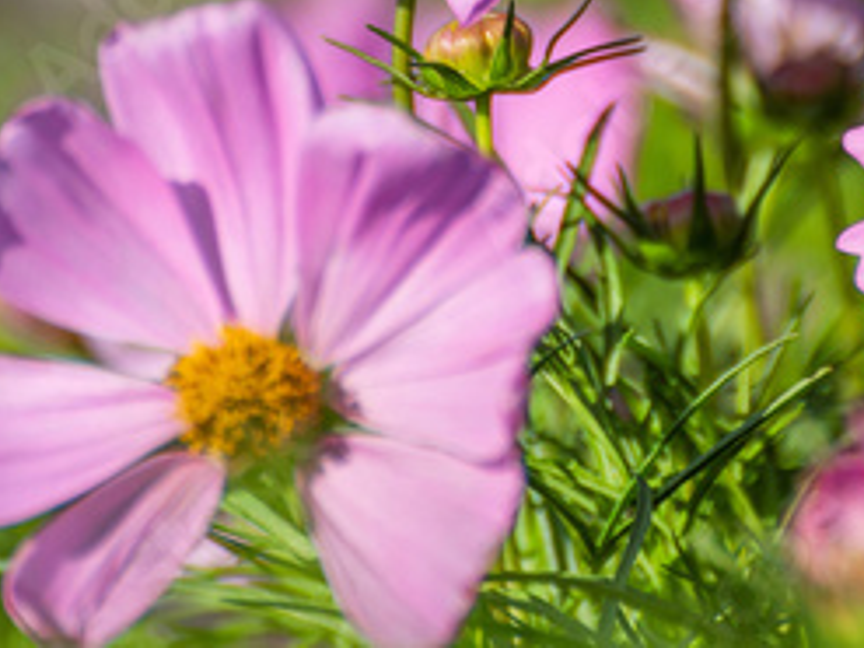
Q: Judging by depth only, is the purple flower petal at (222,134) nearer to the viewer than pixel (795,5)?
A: Yes
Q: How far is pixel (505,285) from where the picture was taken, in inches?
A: 9.9 inches
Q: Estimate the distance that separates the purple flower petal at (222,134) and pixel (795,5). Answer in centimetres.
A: 10.9 centimetres
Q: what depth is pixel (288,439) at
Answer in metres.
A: 0.264 metres
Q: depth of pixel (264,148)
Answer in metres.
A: 0.271 metres
